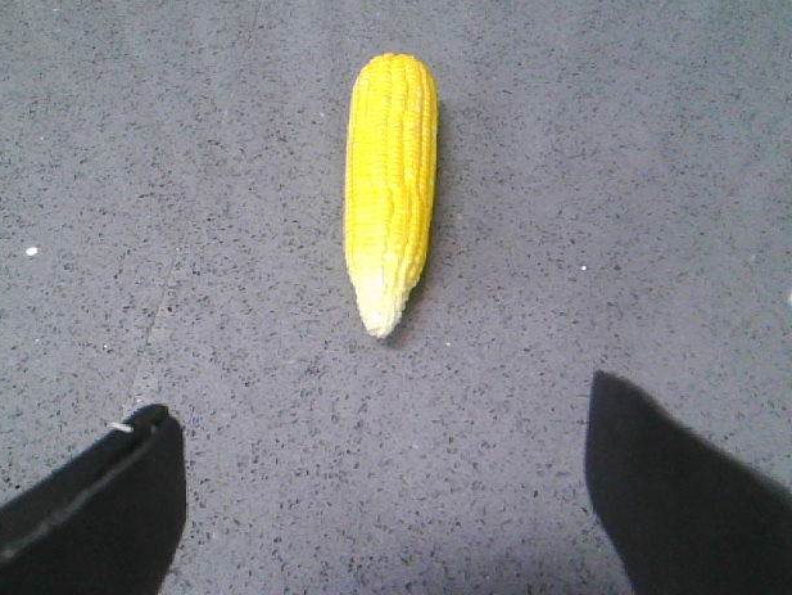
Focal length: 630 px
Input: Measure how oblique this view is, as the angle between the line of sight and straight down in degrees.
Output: 33
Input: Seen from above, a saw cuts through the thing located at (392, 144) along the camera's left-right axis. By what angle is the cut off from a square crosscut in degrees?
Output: 0
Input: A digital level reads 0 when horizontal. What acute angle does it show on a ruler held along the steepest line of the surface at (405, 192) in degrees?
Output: 21
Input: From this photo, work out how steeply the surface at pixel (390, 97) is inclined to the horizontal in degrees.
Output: 4
